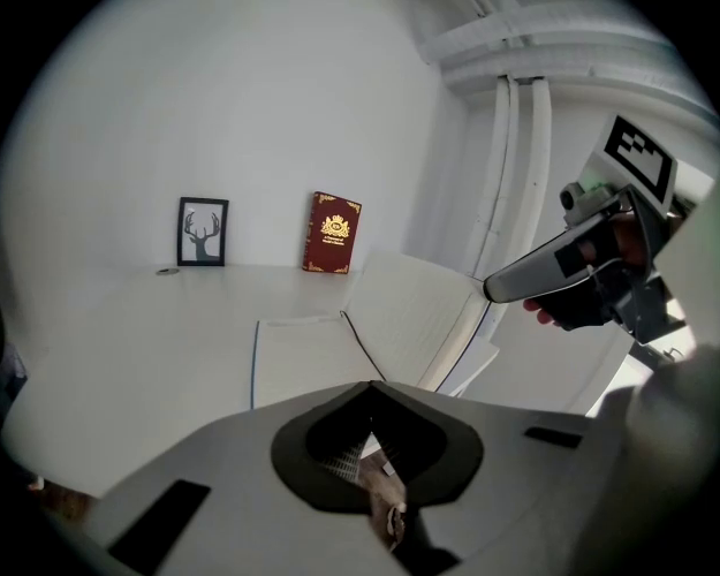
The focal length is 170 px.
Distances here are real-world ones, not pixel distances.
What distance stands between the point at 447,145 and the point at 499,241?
0.63m

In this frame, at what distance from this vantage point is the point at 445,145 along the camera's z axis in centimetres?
73.7

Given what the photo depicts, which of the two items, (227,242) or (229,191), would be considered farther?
(227,242)

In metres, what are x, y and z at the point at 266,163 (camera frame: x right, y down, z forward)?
(-0.285, -0.380, 0.429)

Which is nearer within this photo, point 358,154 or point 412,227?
point 358,154

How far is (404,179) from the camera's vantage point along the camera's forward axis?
2.295 ft

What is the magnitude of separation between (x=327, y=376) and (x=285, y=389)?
0.05m

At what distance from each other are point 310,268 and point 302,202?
0.751 ft

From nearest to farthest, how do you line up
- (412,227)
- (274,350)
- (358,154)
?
(274,350) < (358,154) < (412,227)

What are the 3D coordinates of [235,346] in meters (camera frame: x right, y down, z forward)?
(-0.162, 0.075, 0.193)

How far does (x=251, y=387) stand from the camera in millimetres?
148

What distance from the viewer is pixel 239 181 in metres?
0.41

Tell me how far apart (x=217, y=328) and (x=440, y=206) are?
3.532ft

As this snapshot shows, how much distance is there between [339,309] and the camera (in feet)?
1.19

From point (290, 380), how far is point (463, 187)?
1181 mm

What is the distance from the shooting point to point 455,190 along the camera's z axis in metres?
0.89

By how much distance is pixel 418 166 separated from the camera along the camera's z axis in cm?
70.9

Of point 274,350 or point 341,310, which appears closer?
point 274,350

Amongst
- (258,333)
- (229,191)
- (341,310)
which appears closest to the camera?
(258,333)

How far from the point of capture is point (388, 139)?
0.59 meters

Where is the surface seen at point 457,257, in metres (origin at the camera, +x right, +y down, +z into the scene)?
(0.550, -0.174, 0.892)

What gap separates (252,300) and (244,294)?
33mm

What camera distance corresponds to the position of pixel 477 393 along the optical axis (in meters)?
0.71
